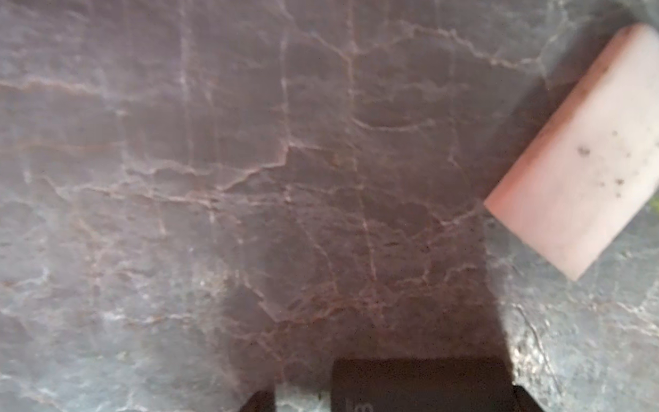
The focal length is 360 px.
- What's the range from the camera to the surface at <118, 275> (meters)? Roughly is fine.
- 0.10 m
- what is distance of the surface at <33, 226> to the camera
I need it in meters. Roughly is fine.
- 0.10 m
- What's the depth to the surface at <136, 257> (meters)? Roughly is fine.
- 0.10 m
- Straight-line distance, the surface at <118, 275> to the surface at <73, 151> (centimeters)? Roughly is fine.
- 3 cm
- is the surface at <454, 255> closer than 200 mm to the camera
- yes
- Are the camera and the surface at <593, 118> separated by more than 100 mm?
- no
